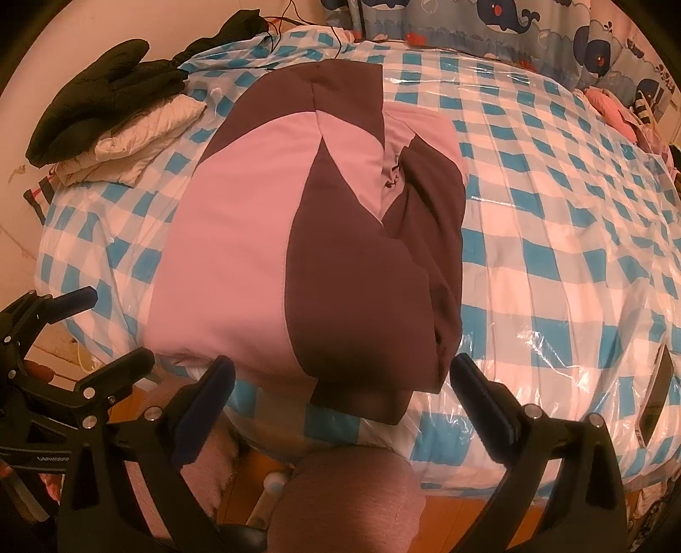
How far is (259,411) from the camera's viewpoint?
9.78 inches

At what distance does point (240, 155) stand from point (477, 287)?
27.7cm

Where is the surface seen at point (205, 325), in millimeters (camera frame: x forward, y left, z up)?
(155, 90, -28)

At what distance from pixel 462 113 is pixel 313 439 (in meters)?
0.68

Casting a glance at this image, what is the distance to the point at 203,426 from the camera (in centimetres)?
7.5

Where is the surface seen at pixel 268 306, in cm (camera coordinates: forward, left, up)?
(14.0, 4.0, -1.3)

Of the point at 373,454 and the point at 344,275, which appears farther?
the point at 373,454

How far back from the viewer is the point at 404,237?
0.576 feet

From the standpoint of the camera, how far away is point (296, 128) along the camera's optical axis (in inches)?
7.36

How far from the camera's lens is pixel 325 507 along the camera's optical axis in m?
0.14

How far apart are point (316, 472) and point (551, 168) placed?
0.62 metres

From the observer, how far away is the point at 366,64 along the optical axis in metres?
0.21

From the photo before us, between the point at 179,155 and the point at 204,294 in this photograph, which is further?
the point at 179,155

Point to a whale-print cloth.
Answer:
[510, 30]

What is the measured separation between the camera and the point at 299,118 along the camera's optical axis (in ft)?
0.62

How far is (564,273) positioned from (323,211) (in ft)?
1.06

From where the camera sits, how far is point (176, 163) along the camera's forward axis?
43.9cm

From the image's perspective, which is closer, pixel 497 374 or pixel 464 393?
pixel 464 393
